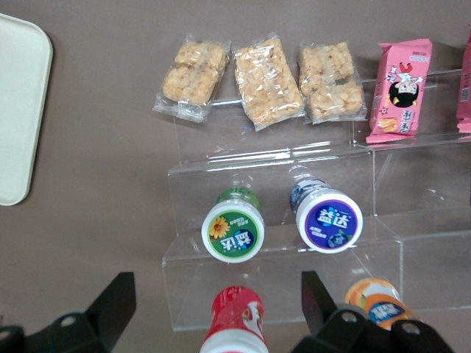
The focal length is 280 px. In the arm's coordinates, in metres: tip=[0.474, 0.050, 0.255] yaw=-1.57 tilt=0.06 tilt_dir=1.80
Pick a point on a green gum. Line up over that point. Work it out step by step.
Green gum: pixel (232, 229)
Spot straight below the gripper: (234, 222)
Error right in the image ~ -0.002 m
Error up in the image ~ -0.006 m
Image right, in the arm's axes = (cos(yaw), sin(yaw)) = (cos(-1.57), sin(-1.57)) = (0.001, -1.000)
Image up, in the arm's axes = (-sin(yaw), cos(yaw)) = (1.000, 0.001)
Move = error right * image right + error up * image up = -0.002 * (0.001, -1.000) + (-0.006) * (1.000, 0.001) = (-0.006, 0.002) m
Goal = tip + move = (0.474, 0.050) + (-0.006, 0.002) = (0.468, 0.052) m
Distance to move = sqrt((-0.006)**2 + 0.002**2) = 0.006 m
Lined up to begin with (within 0.02 m)? 0.006 < 0.02, so yes
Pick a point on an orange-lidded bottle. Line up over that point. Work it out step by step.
Orange-lidded bottle: pixel (377, 304)
Spot straight below the gripper: (234, 222)
Error right in the image ~ 0.120 m
Error up in the image ~ -0.067 m
Image right, in the arm's axes = (cos(yaw), sin(yaw)) = (cos(-1.57), sin(-1.57)) = (0.001, -1.000)
Image up, in the arm's axes = (-sin(yaw), cos(yaw)) = (1.000, 0.001)
Move = error right * image right + error up * image up = 0.120 * (0.001, -1.000) + (-0.067) * (1.000, 0.001) = (-0.067, -0.120) m
Goal = tip + move = (0.474, 0.050) + (-0.067, -0.120) = (0.407, -0.070) m
Distance to move = sqrt((-0.067)**2 + (-0.120)**2) = 0.137 m
Lined up to begin with (within 0.02 m)? 0.137 >= 0.02, so no
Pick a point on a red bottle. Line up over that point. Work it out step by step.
Red bottle: pixel (234, 320)
Spot straight below the gripper: (234, 222)
Error right in the image ~ 0.000 m
Error up in the image ~ -0.074 m
Image right, in the arm's axes = (cos(yaw), sin(yaw)) = (cos(-1.57), sin(-1.57)) = (0.001, -1.000)
Image up, in the arm's axes = (-sin(yaw), cos(yaw)) = (1.000, 0.001)
Move = error right * image right + error up * image up = 0.000 * (0.001, -1.000) + (-0.074) * (1.000, 0.001) = (-0.074, 0.000) m
Goal = tip + move = (0.474, 0.050) + (-0.074, 0.000) = (0.400, 0.050) m
Distance to move = sqrt((-0.074)**2 + 0.000**2) = 0.074 m
Lined up to begin with (within 0.02 m)? 0.074 >= 0.02, so no
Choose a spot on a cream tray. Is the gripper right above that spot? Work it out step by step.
Cream tray: pixel (18, 110)
Spot straight below the gripper: (234, 222)
Error right in the image ~ -0.326 m
Error up in the image ~ 0.119 m
Image right, in the arm's axes = (cos(yaw), sin(yaw)) = (cos(-1.57), sin(-1.57)) = (0.001, -1.000)
Image up, in the arm's axes = (-sin(yaw), cos(yaw)) = (1.000, 0.001)
Move = error right * image right + error up * image up = -0.326 * (0.001, -1.000) + 0.119 * (1.000, 0.001) = (0.119, 0.326) m
Goal = tip + move = (0.474, 0.050) + (0.119, 0.326) = (0.593, 0.376) m
Distance to move = sqrt(0.119**2 + 0.326**2) = 0.347 m
Lined up (within 0.02 m)? 0.347 >= 0.02, so no
